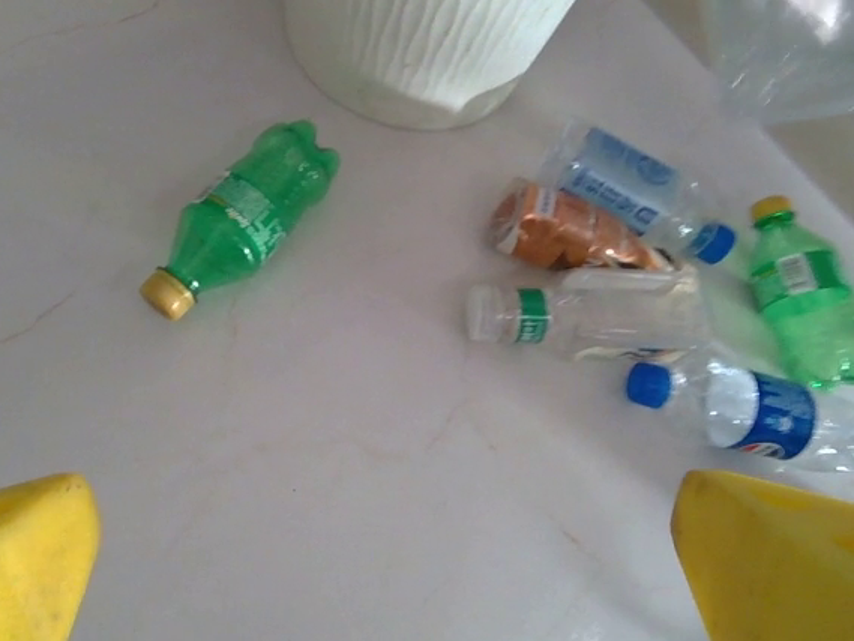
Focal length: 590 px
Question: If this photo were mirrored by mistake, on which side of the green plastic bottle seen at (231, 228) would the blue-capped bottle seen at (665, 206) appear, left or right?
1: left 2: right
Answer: 1

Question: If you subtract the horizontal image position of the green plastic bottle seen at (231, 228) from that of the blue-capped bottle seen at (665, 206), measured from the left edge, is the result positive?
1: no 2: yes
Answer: 2

